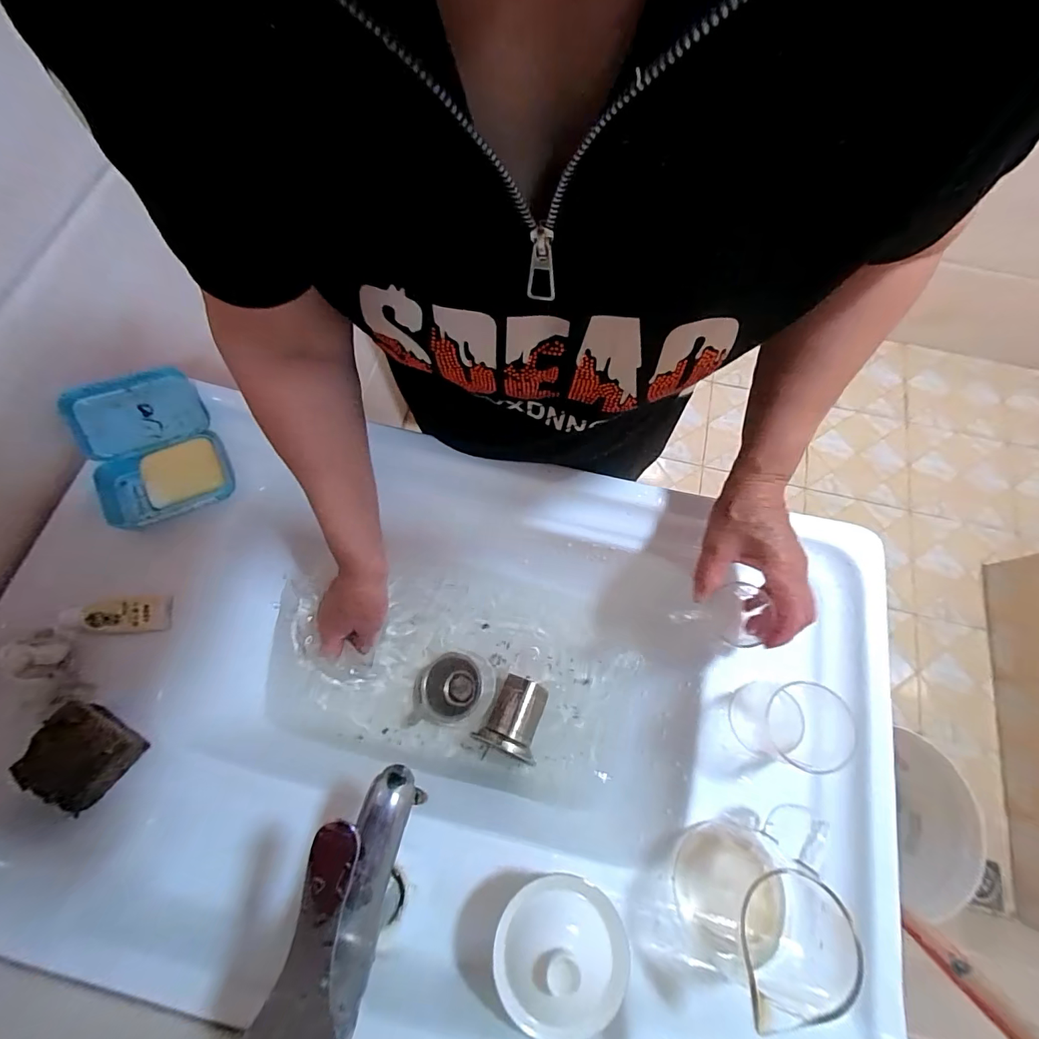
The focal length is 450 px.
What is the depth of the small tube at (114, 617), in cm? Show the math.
Edges: (57, 619), (172, 612)
Actual size ≈ 10.8 cm
Apparent size = sqrt((172 - 57)^2 + (619 - 612)^2) = 115 px
Depth = focal length * actual size / apparent size = 450 * 10.8 / 115 = 42.3 cm
